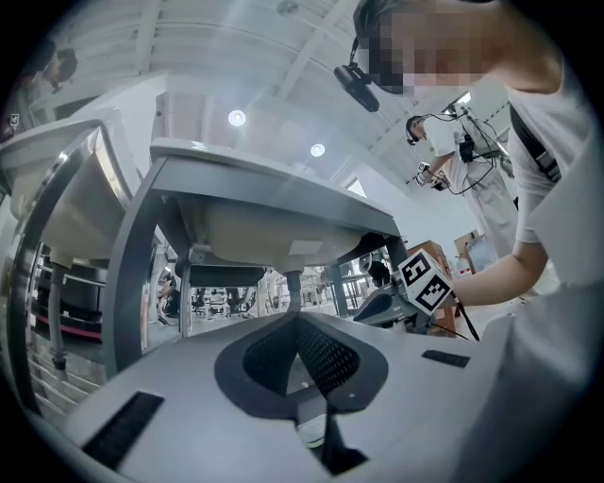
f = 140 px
**Which sits in front relative to the camera, the spot at pixel <280, 224> or the spot at pixel <347, 169>?**
Should be the spot at pixel <280, 224>.

**Is the spot at pixel <207, 189> nearer the camera than the spot at pixel <318, 237>, or is it the reverse?**
I'd say the spot at pixel <207, 189>.

**Estimate the depth separation of the spot at pixel <379, 173> relative to the spot at pixel <356, 138>.**
50 centimetres behind.

